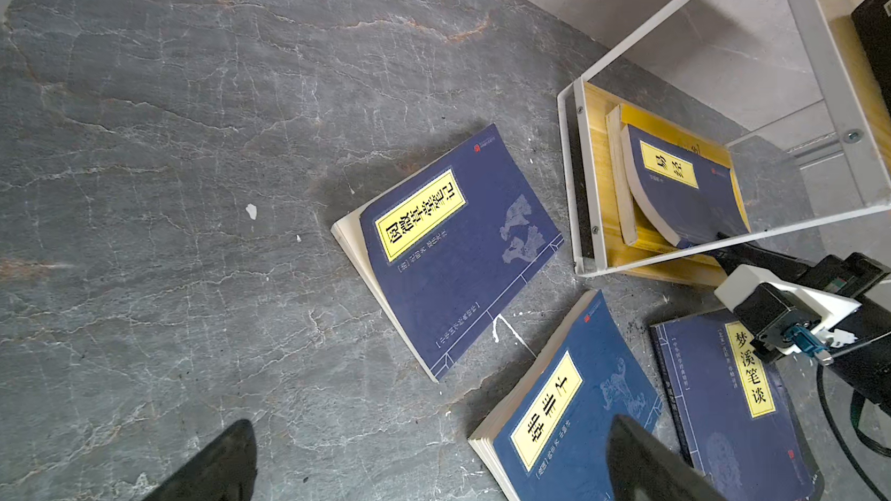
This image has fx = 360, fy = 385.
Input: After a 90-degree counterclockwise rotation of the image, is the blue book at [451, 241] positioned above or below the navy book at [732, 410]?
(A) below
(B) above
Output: (A) below
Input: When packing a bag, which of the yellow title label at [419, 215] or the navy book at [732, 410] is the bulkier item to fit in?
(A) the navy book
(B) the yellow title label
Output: (A) the navy book
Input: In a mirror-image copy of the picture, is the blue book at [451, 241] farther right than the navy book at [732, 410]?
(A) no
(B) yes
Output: (B) yes
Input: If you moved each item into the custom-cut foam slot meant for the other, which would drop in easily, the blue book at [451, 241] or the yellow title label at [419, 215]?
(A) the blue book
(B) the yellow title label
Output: (B) the yellow title label
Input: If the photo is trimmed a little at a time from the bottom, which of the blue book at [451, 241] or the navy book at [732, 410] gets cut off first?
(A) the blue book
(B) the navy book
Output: (B) the navy book
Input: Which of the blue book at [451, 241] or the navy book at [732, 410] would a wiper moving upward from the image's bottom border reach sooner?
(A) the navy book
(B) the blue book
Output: (A) the navy book
